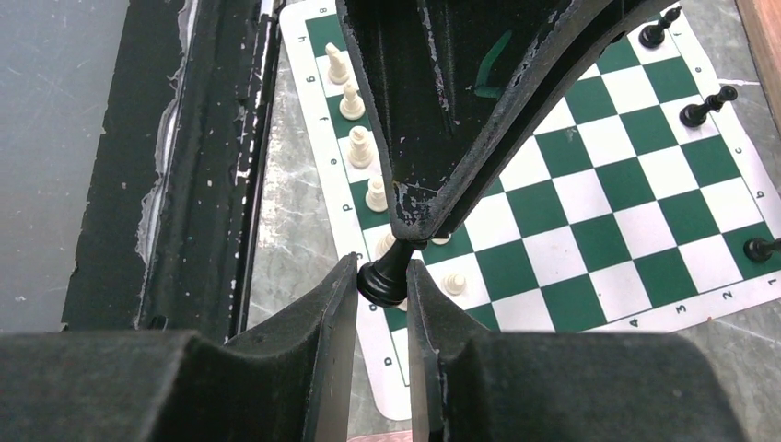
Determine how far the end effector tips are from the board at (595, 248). Estimated at 8.2in.
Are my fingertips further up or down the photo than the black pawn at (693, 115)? The fingertips are further down in the photo.
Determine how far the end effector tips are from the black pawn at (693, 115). Estimated at 11.9in.
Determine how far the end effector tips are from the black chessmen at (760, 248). Estimated at 11.9in.
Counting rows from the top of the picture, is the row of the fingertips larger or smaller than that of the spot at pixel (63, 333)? The row number is smaller for the fingertips.
